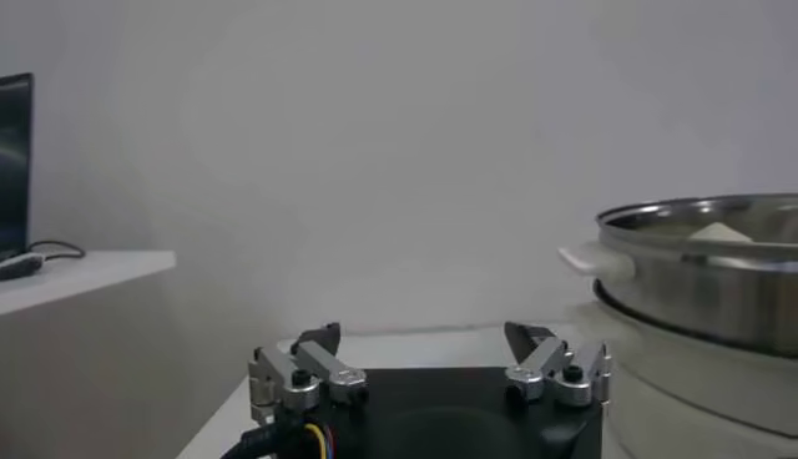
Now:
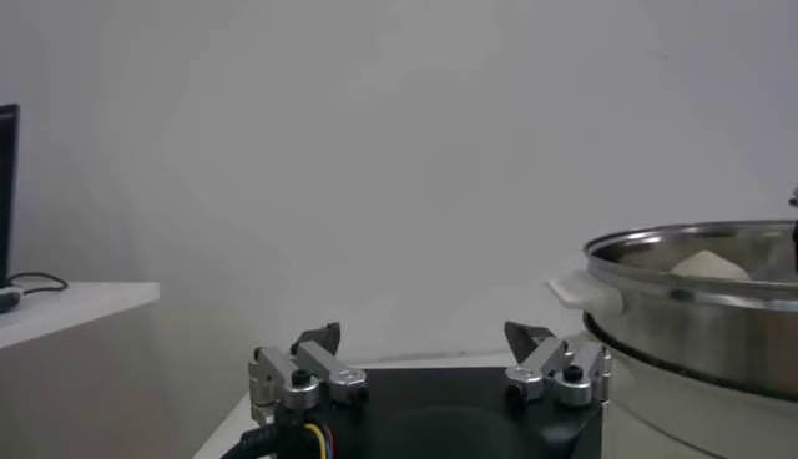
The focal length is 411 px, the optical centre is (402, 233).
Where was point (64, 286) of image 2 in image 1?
[82, 254]
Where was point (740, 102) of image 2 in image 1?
[759, 76]
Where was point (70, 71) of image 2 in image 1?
[81, 41]
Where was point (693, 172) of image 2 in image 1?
[707, 148]
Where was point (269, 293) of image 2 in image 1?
[281, 265]
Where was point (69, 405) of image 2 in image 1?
[88, 371]
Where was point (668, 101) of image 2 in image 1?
[685, 74]
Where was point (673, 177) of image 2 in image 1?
[687, 152]
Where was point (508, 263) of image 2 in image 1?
[517, 237]
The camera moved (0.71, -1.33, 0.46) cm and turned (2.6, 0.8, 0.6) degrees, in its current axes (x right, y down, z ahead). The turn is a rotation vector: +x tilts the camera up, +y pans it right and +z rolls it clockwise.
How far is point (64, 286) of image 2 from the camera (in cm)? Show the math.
In image 1: (82, 254)
Lens distortion: small
Corrected for the turn = (82, 254) rotated by (-2.6, -0.8, -0.6) degrees = (72, 277)
Shift in y = 277 - 286 = -9 px, too small to triangulate
Depth by eye ≈ 51.9 cm
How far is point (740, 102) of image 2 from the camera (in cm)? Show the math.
In image 1: (759, 76)
Lens distortion: small
Corrected for the turn = (759, 76) rotated by (-2.6, -0.8, -0.6) degrees = (742, 95)
Shift in y = 95 - 102 = -7 px, too small to triangulate
Depth by eye ≈ 63.3 cm
